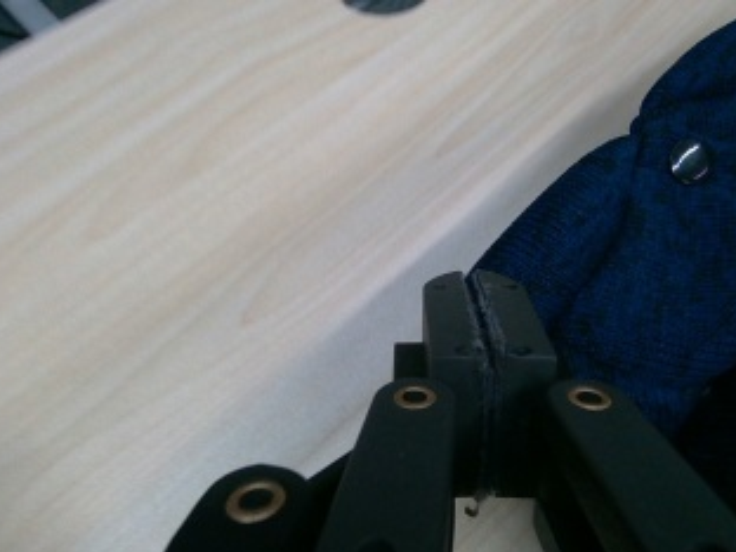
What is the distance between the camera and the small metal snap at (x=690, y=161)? 13.0 centimeters
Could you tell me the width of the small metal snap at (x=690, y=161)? 1.0 centimeters
